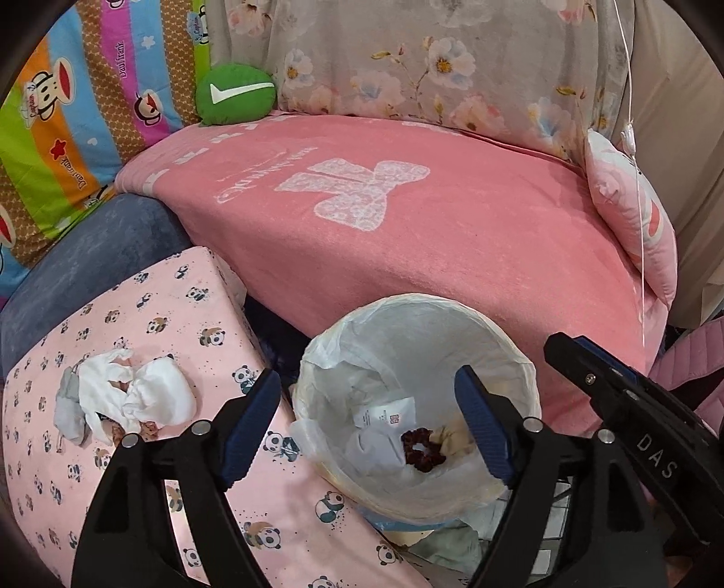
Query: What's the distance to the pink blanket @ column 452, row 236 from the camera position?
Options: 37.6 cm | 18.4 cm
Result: 37.6 cm
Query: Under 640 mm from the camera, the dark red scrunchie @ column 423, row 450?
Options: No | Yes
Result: Yes
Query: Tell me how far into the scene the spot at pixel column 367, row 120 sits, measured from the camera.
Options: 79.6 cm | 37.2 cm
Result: 79.6 cm
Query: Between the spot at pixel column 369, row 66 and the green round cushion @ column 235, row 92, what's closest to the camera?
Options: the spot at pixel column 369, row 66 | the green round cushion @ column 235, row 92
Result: the spot at pixel column 369, row 66
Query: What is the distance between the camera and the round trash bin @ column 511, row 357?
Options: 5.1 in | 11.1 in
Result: 11.1 in
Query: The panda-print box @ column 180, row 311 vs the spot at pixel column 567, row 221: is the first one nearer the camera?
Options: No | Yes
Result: Yes
